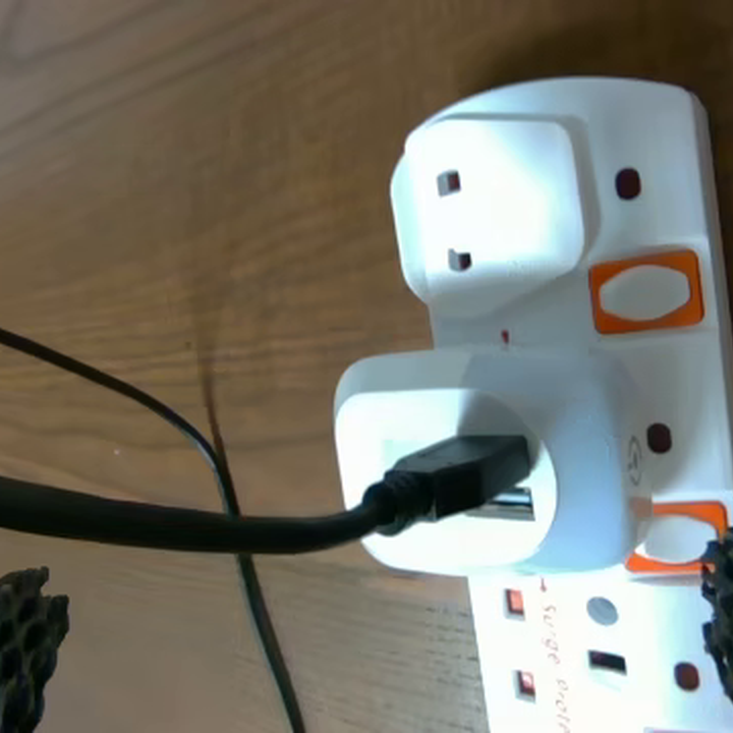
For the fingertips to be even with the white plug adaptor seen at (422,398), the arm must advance 4.9 centimeters.
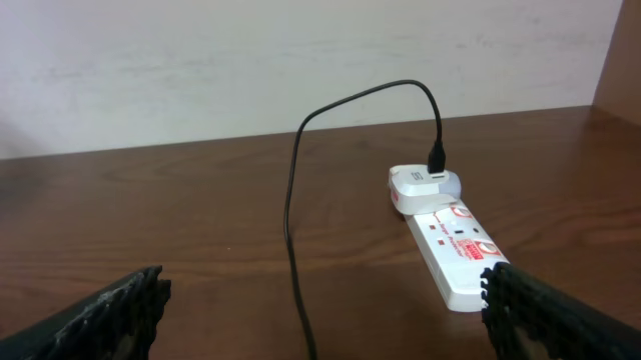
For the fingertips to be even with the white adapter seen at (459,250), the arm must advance 16.4 centimeters.
